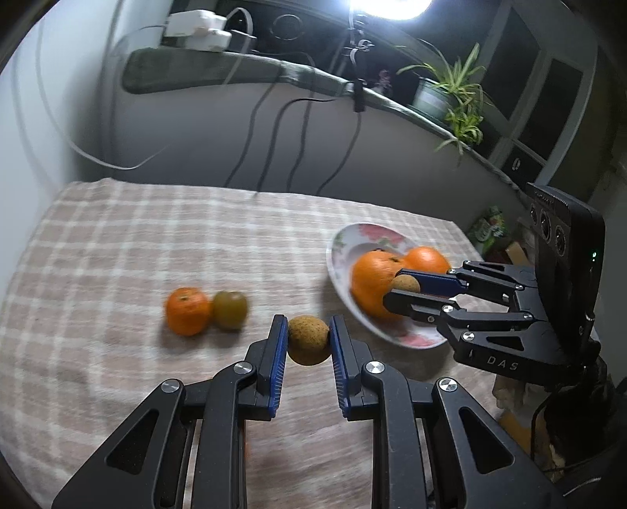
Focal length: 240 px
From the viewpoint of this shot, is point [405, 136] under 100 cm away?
Yes.
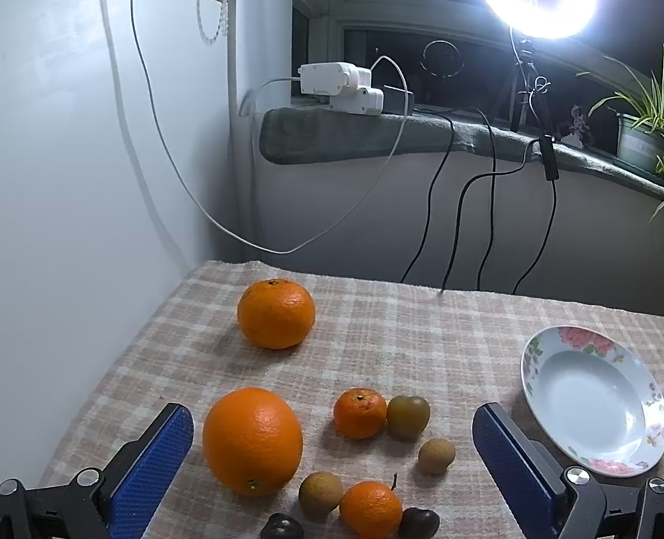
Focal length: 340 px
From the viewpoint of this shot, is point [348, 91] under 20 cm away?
No.
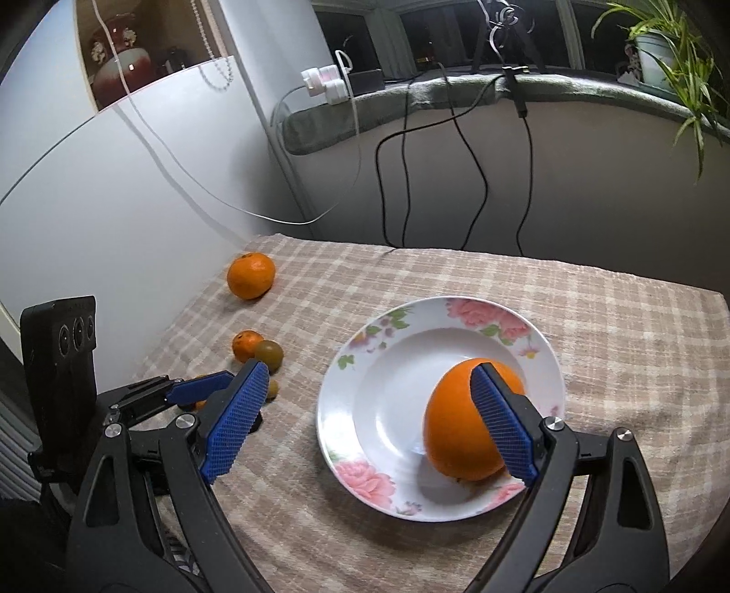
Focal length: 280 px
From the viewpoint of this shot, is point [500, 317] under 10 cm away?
No.
